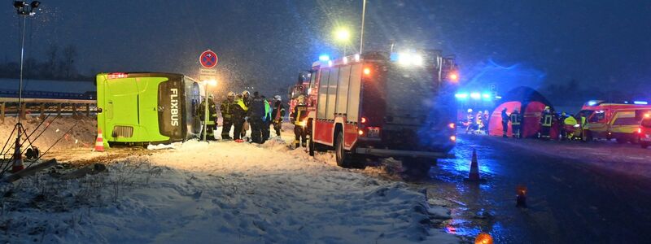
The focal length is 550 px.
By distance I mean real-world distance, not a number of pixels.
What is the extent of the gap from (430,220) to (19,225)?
459cm

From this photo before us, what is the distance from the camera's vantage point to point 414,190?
8.77 meters

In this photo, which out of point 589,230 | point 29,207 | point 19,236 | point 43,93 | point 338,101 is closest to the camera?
point 19,236

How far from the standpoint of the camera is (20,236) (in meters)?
4.60

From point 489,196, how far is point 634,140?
711 inches

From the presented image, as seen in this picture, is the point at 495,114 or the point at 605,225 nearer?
the point at 605,225

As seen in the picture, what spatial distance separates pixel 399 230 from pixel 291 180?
362 centimetres

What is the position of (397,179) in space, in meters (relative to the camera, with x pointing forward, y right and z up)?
(11.06, 1.44, -1.15)

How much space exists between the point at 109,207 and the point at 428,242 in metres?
3.41

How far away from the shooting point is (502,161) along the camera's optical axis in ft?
51.4

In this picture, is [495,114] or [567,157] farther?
[495,114]

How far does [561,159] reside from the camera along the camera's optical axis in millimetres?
16406

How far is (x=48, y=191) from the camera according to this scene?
6438 millimetres

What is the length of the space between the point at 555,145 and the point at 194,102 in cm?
1511

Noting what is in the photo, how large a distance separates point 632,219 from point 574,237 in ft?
5.83

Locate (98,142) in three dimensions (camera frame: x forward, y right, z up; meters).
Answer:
(14.28, -5.88, -0.54)

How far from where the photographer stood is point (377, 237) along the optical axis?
5.95m

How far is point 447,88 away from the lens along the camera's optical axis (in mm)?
12055

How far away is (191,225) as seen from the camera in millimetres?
5793

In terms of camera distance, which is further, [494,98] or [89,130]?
[494,98]

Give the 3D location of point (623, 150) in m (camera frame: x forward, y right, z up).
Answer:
(20.41, 11.03, -1.07)

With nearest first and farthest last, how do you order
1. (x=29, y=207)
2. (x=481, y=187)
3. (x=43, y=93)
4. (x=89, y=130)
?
(x=29, y=207) → (x=481, y=187) → (x=89, y=130) → (x=43, y=93)

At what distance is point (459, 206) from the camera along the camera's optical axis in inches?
329
